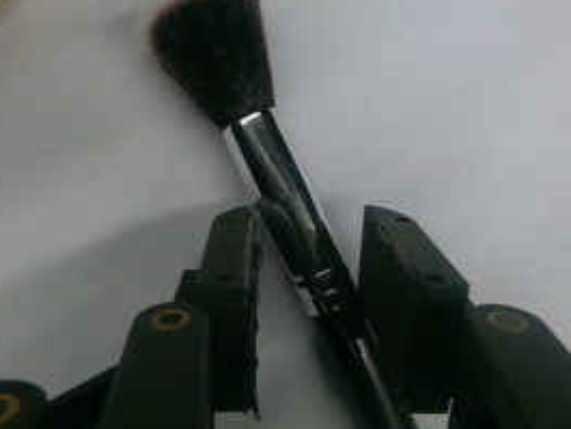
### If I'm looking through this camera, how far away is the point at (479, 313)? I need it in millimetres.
Its depth is about 70 mm.

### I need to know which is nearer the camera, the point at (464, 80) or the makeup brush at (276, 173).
The closer one is the makeup brush at (276, 173).

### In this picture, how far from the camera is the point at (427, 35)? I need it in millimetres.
The point at (427, 35) sits about 116 mm away.

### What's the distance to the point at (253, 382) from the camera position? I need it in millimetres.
75 mm from the camera.

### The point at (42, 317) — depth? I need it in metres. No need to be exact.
0.10 m or so.

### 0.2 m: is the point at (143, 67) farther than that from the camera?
No.

